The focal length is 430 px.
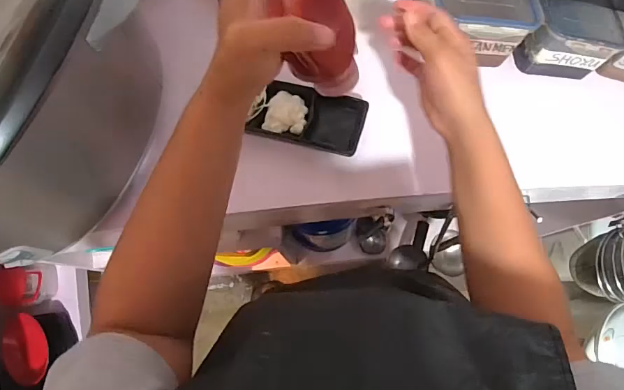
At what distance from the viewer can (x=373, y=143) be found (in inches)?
19.02

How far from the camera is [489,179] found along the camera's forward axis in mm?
323

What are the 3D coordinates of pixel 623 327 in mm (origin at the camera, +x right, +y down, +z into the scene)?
(772, 307, 817)

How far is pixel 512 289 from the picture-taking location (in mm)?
312

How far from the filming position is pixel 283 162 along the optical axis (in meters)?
0.46

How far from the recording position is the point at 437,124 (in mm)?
359

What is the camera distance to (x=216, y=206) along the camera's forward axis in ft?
0.98

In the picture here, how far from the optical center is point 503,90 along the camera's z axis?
1.706 ft

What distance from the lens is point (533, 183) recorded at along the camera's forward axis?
1.691 ft

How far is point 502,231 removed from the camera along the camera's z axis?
1.039ft

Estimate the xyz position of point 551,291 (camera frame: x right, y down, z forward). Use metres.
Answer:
(0.196, 0.075, 0.304)
